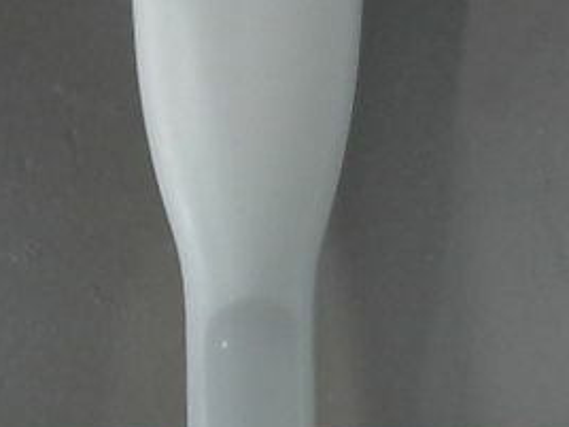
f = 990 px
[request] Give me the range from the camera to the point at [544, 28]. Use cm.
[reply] It's roughly 22.4 cm from the lens.
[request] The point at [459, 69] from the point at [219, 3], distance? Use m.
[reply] I'd say 0.080 m.
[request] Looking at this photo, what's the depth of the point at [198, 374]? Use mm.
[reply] The point at [198, 374] sits about 177 mm away.
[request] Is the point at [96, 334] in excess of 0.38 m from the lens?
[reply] nope
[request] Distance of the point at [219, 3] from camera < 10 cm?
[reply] nope
